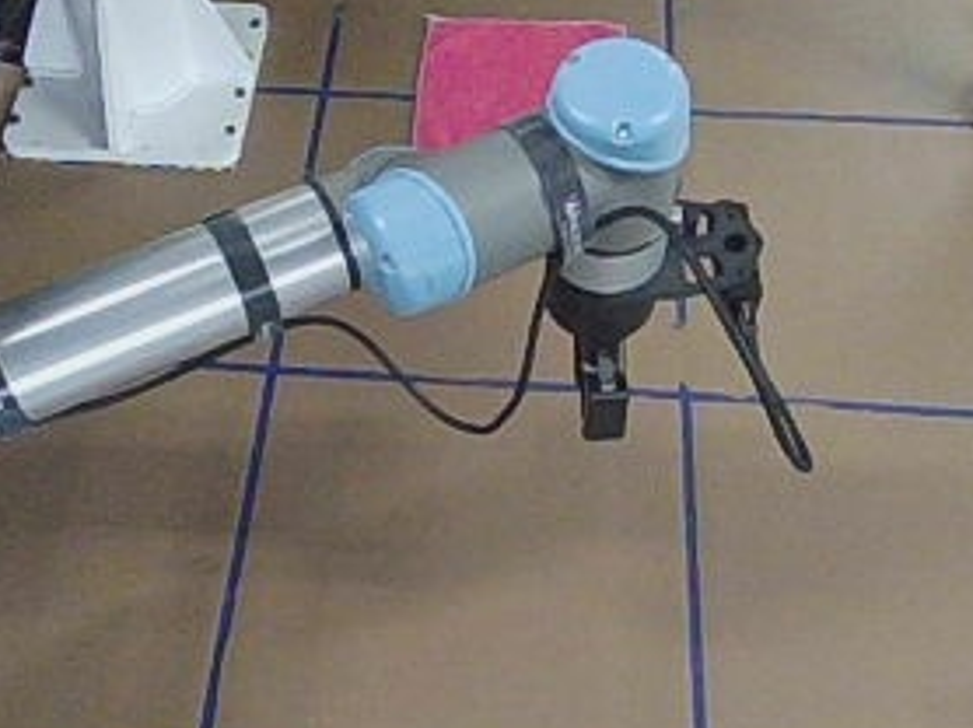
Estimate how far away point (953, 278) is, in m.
1.321
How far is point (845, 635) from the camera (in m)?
1.094
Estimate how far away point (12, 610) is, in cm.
110.7
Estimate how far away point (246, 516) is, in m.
1.159
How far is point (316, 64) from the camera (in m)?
1.512
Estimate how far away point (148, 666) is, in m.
1.075
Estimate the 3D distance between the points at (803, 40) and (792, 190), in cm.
25.9
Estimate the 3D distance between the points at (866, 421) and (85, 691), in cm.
74.5
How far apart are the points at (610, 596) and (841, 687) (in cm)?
20.2
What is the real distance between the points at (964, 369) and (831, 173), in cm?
28.2
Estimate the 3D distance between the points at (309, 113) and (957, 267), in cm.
71.6
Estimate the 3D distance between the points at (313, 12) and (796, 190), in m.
0.613
